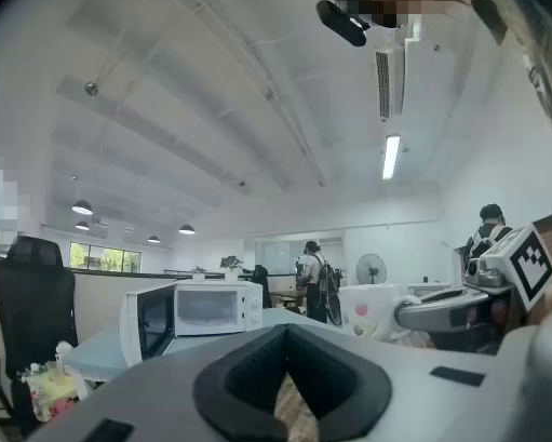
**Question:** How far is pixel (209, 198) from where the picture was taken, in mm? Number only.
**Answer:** 5185

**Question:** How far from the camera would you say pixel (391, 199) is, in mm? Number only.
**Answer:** 3461

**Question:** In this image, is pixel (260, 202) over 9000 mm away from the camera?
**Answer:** Nope.

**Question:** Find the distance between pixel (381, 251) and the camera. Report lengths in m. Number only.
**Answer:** 3.267

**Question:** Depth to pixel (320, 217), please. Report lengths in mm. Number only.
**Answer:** 4125

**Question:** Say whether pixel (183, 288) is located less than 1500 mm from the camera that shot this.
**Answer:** Yep.

